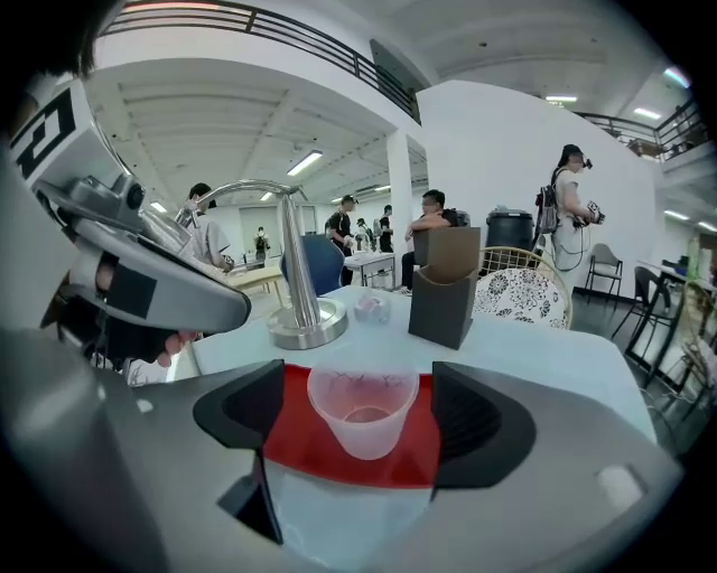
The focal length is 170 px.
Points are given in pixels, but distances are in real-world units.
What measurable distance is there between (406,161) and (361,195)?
3.137m

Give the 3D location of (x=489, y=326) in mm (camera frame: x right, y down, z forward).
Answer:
(215, 71, 232)

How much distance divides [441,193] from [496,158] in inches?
61.76

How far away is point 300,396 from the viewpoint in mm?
155

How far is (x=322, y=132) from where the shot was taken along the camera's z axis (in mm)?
2210

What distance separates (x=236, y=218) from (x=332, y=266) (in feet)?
17.495

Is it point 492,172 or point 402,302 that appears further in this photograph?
point 492,172

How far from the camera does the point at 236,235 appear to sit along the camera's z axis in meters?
4.635

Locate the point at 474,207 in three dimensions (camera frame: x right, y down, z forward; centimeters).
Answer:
(176.1, -113.3, 213.4)

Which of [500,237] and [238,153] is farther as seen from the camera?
[238,153]

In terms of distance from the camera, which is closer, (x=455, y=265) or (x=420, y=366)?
(x=420, y=366)

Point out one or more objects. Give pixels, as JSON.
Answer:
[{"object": "cup", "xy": [361, 409]}, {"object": "tray", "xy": [297, 449]}]

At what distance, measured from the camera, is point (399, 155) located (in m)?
2.046

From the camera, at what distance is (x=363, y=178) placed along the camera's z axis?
14.374 feet

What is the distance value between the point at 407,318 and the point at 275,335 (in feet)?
0.744

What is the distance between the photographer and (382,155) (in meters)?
3.123

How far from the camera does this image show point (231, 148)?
200.9 cm

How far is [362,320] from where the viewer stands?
0.980 feet
